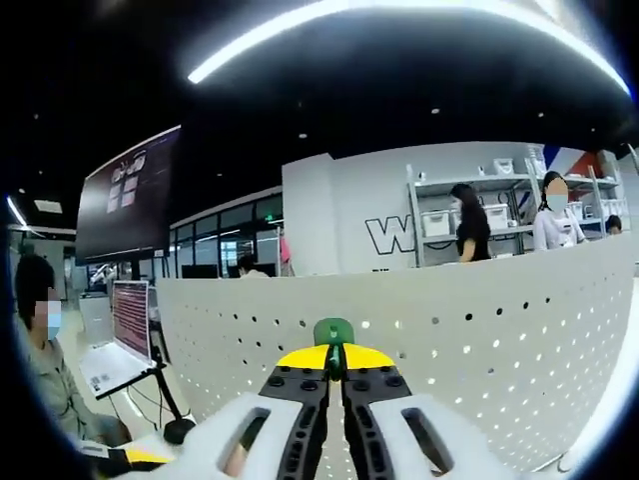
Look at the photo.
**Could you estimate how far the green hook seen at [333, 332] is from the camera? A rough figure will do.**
12 cm

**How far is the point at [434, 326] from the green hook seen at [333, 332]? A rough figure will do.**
7 cm

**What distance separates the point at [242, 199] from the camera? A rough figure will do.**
374 cm

